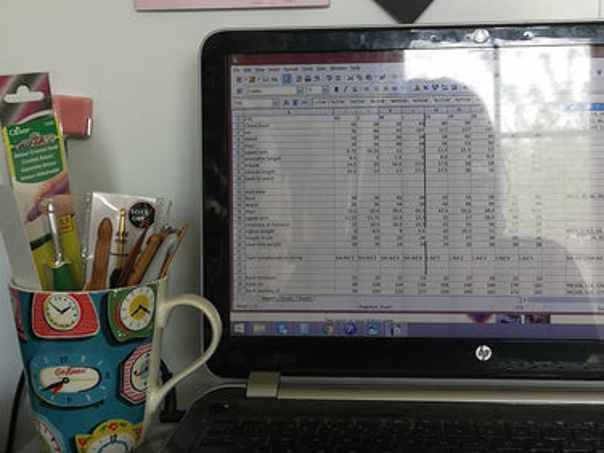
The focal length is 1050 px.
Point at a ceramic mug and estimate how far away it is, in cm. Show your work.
Pixel: (98, 363)
Endpoints: (40, 439), (166, 278)
Apparent size = √((166 - 40)² + (439 - 278)²) = 204 px
True size ≈ 13.0 cm
Depth = focal length × true size / apparent size = 1050 × 13.0 / 204 = 66.9 cm
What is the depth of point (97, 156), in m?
0.812
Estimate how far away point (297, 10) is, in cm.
79.1
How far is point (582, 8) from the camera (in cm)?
77.5
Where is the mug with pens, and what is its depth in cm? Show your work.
Pixel: (82, 288)
Endpoints: (28, 73), (127, 452)
Apparent size = √((127 - 28)² + (452 - 73)²) = 392 px
True size ≈ 25.5 cm
Depth = focal length × true size / apparent size = 1050 × 25.5 / 392 = 68.3 cm
